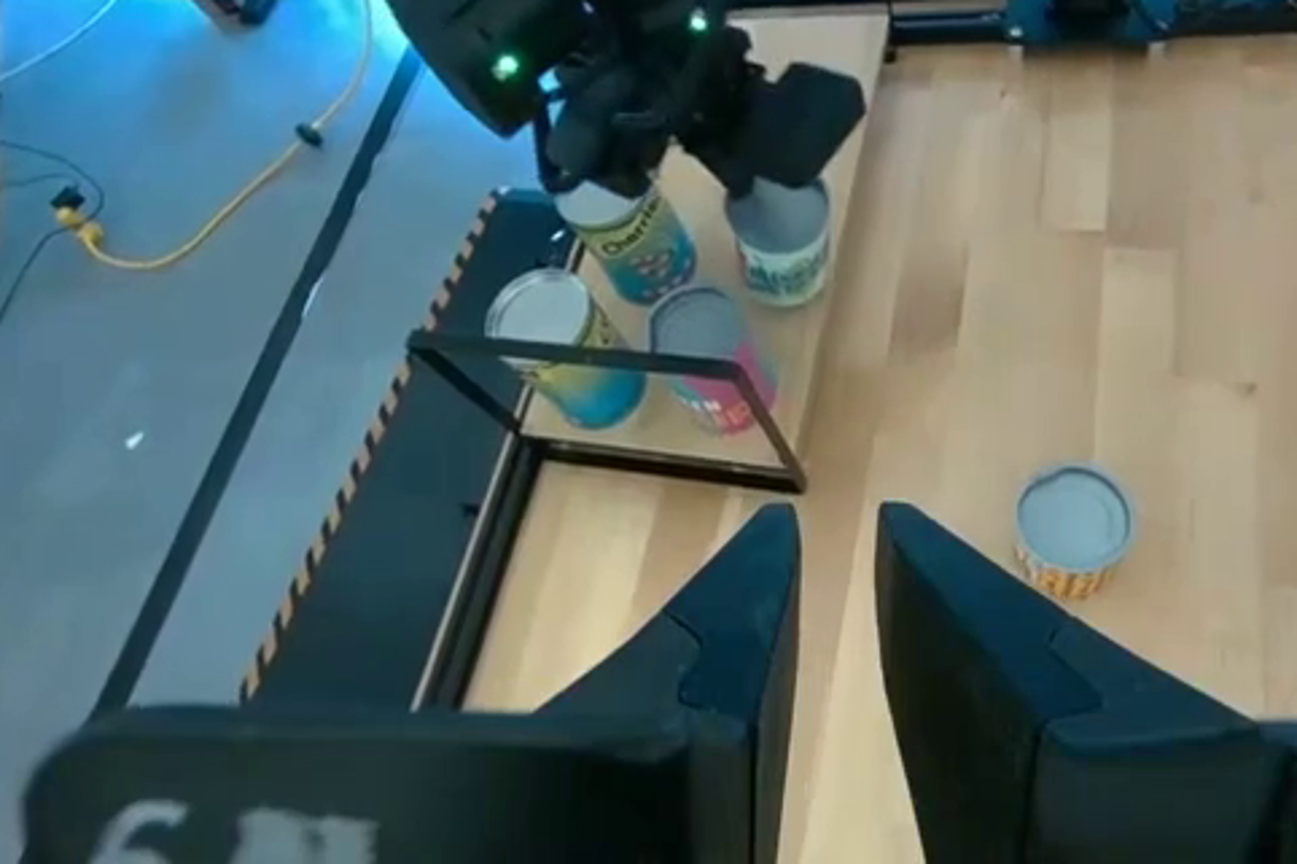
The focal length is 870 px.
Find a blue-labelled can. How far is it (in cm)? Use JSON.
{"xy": [631, 232], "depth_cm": 56.8}
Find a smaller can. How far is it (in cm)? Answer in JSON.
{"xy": [1075, 510], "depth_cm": 49.2}
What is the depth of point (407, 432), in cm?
176.0
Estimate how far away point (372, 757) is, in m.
0.035
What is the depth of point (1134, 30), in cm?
67.1
